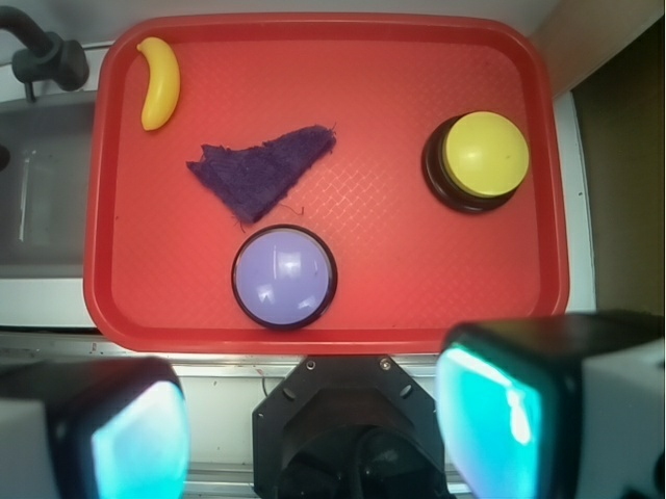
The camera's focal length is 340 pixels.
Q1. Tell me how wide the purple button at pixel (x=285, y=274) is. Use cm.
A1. 7.9 cm

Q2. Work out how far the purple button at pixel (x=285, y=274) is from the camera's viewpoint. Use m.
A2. 0.254 m

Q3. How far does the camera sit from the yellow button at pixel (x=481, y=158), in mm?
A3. 265 mm

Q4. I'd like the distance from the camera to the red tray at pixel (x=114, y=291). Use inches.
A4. 11.2 in

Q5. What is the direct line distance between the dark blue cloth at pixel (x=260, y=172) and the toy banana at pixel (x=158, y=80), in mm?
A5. 123 mm

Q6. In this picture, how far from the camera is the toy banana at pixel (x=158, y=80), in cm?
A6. 28.6 cm

